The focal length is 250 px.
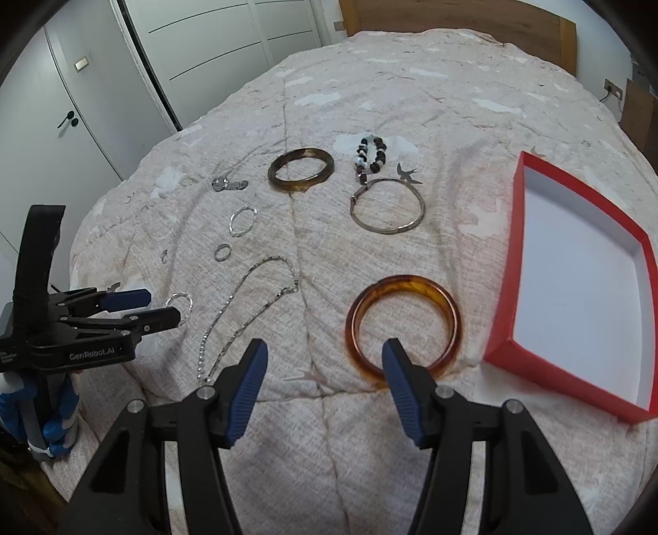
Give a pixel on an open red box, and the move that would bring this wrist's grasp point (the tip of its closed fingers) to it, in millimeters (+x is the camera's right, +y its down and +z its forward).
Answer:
[535,362], offset (107, 7, -38)

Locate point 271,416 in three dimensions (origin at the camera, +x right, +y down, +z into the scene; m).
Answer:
(-0.036, 0.093, 0.149)

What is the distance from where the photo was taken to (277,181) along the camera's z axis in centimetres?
26.0

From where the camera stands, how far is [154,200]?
1.140 ft

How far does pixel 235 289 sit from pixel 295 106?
412 millimetres

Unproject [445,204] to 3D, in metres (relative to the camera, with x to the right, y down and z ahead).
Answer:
(0.106, -0.065, 0.199)

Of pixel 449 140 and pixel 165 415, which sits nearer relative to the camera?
pixel 165 415

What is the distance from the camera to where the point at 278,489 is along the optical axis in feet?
0.384

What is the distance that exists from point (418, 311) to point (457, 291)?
0.032m

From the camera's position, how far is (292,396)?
155 millimetres

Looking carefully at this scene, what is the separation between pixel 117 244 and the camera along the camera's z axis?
0.316 metres

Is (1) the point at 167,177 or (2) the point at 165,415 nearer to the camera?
(2) the point at 165,415

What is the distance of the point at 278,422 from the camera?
14.5 cm

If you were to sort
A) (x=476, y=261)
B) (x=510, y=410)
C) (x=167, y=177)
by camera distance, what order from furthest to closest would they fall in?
(x=167, y=177) > (x=476, y=261) > (x=510, y=410)

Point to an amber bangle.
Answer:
(401, 325)

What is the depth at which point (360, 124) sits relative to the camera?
1.035ft

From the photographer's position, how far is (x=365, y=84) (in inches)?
17.14

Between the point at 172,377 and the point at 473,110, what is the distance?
0.566 meters

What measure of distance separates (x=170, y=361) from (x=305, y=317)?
0.135 m
